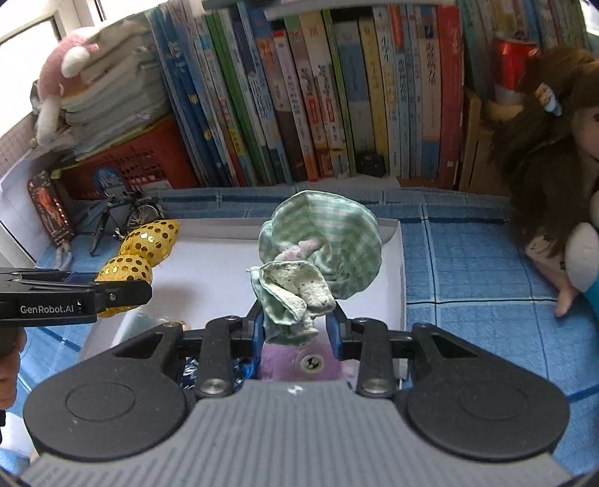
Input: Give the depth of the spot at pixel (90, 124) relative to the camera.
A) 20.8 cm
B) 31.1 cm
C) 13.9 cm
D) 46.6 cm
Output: B
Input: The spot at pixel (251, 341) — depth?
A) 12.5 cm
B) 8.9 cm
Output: B
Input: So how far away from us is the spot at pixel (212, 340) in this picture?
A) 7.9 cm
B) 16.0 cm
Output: A
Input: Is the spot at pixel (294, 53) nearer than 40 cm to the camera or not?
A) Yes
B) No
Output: A
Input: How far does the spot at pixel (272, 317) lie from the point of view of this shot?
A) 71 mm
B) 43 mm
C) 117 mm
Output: C
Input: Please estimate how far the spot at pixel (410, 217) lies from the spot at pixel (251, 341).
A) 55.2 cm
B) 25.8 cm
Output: B
